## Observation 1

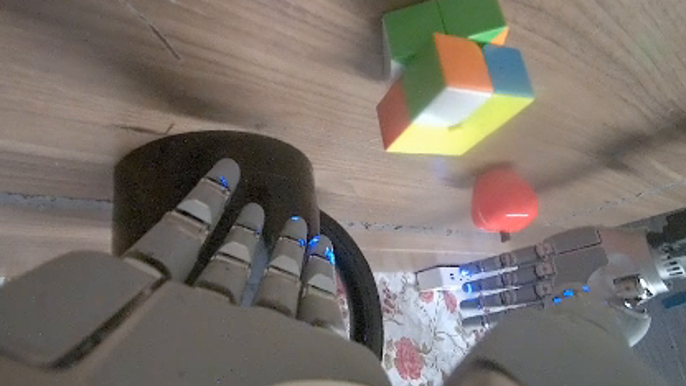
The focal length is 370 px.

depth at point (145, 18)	15.3 cm
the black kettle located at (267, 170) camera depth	23.7 cm
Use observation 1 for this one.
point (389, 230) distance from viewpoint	51.4 cm
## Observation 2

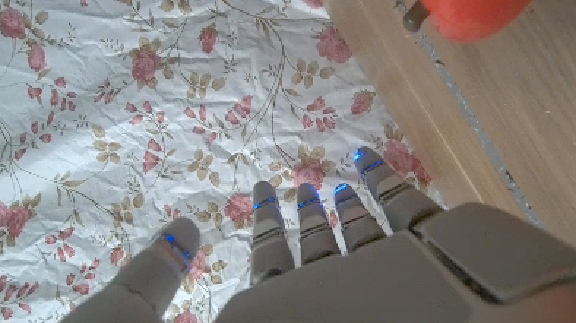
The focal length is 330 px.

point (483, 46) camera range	21.0 cm
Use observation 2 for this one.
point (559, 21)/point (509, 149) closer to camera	point (559, 21)
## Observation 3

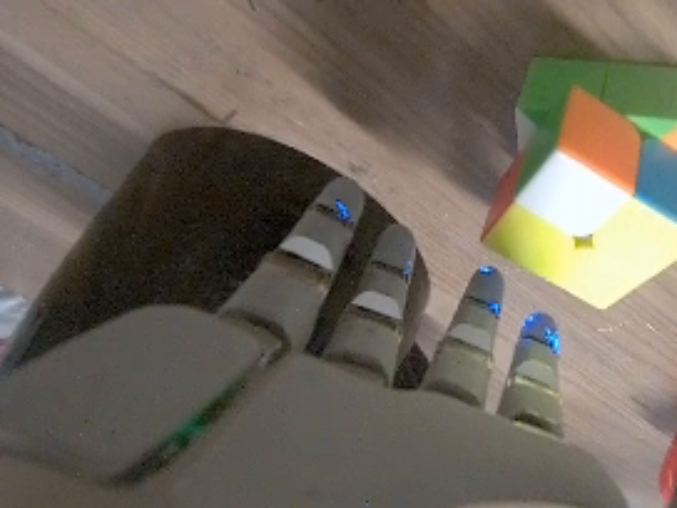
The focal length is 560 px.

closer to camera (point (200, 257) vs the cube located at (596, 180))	the cube located at (596, 180)
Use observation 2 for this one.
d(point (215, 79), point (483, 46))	43.3 cm
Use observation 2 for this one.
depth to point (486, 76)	22.6 cm
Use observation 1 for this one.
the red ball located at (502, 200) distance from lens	35.5 cm
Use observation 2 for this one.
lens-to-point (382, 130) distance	53.6 cm
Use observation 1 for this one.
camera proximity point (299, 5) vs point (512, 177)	point (299, 5)
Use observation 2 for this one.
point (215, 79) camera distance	56.2 cm
